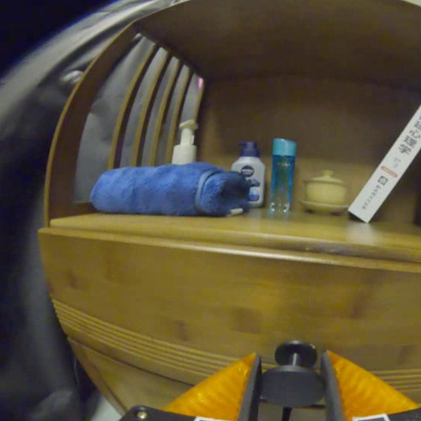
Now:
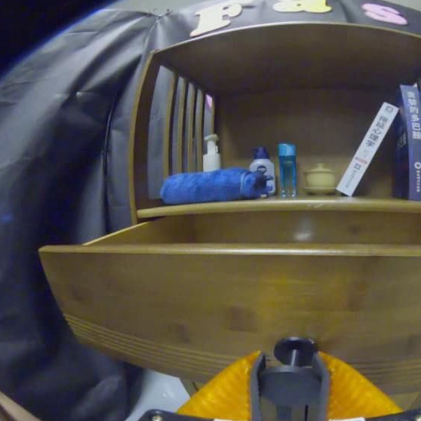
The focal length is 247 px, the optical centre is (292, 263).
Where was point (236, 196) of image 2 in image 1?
[188, 209]
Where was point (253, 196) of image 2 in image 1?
[217, 211]
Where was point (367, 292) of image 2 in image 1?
moved
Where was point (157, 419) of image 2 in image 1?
on the gripper
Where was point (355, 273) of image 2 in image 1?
moved
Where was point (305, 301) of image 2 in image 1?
moved
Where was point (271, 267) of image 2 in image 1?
moved
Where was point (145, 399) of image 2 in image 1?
[101, 418]
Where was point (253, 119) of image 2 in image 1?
[249, 108]
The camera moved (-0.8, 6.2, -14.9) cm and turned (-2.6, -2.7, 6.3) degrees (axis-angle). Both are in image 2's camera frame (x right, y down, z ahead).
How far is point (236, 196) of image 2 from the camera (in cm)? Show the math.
Same point in image 1: (188, 209)
Lens distortion: too large to triangulate
Depth by eye ≈ 36.3 cm
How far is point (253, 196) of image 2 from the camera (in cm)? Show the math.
Same point in image 1: (217, 211)
Lens distortion: too large to triangulate
Depth by eye ≈ 36.9 cm
